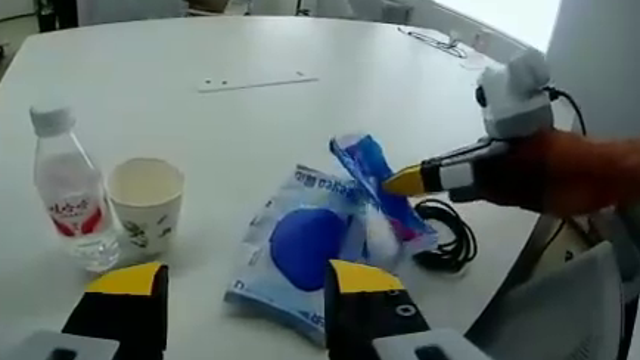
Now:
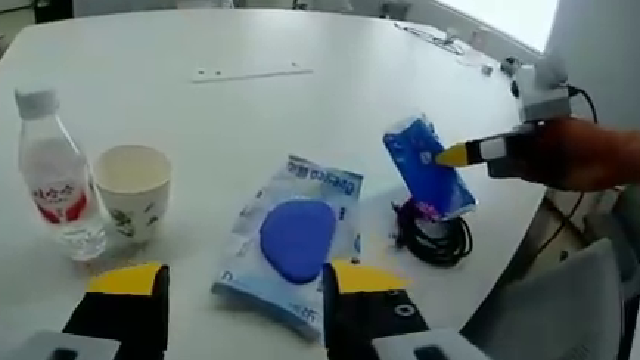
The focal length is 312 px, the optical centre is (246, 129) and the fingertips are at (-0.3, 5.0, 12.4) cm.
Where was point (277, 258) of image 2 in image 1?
[287, 266]
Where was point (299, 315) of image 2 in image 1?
[308, 321]
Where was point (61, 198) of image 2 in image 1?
[76, 212]
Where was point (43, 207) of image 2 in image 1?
[58, 221]
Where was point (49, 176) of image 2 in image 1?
[65, 191]
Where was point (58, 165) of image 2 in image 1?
[73, 180]
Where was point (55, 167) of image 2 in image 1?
[70, 182]
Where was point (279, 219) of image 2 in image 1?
[288, 227]
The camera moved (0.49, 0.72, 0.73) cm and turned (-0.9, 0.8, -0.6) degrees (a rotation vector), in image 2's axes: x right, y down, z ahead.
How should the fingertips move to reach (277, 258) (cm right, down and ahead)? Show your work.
Match in image 1: (287, 266)
Lens distortion: small
Without the rotation = (287, 266) rotated by (0.9, -0.8, 0.6) degrees = (281, 260)
Shift in x = 281 − 277 = 4 px, too small to triangulate
Depth by eye ≈ 27.7 cm
Right of the camera ≈ 3.0 cm
Down from the camera ≈ 12.3 cm
From the fingertips = (right, down, depth) − fingertips = (3.0, 12.3, 27.7) − (-0.3, 5.0, 12.4) = (3.3, 7.3, 15.3) cm
Would the fingertips close on that exact spot? no
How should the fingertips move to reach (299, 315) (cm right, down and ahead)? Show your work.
Match in image 1: (308, 321)
Lens distortion: too large to triangulate
Depth by eye ≈ 22.3 cm
Right of the camera ≈ 4.4 cm
Down from the camera ≈ 15.4 cm
From the fingertips = (right, down, depth) − fingertips = (4.4, 15.4, 22.3) − (-0.3, 5.0, 12.4) = (4.7, 10.4, 9.9) cm
Would the fingertips close on that exact spot? no
